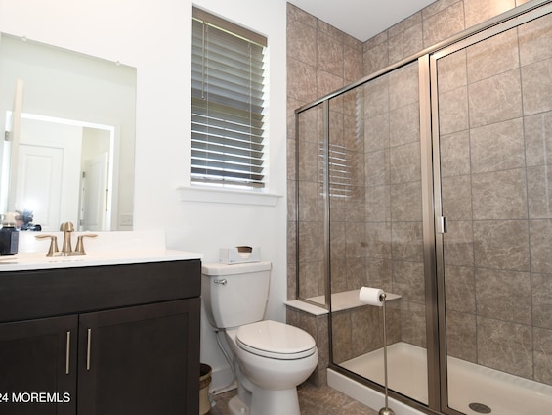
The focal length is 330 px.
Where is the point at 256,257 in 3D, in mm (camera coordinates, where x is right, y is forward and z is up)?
(-119, 2023, -311)

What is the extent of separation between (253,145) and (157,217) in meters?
0.86

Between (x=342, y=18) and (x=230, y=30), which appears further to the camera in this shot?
(x=342, y=18)

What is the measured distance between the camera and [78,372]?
1183 mm

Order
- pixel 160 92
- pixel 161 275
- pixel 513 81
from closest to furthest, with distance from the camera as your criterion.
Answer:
pixel 161 275
pixel 513 81
pixel 160 92

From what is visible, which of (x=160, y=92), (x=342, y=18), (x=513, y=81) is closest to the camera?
(x=513, y=81)

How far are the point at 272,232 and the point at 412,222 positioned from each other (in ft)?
3.16

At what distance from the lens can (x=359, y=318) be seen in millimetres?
2053

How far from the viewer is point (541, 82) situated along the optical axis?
1566 mm

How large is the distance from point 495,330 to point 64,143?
8.01ft

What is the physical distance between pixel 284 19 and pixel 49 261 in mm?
2270

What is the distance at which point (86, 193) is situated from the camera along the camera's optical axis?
1.71 metres

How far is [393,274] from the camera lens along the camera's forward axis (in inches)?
74.6

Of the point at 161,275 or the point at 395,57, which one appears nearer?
the point at 161,275

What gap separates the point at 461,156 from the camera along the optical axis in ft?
5.52

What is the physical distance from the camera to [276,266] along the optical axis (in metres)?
2.32

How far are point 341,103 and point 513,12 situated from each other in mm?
1056

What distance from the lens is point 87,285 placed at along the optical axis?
48.1 inches

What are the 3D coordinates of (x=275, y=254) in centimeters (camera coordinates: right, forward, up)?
(0, 233, -34)

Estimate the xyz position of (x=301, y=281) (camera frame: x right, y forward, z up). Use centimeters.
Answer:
(19, 240, -54)

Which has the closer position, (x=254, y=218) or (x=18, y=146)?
(x=18, y=146)

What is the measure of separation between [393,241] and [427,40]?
1.70 meters

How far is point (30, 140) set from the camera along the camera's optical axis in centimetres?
159
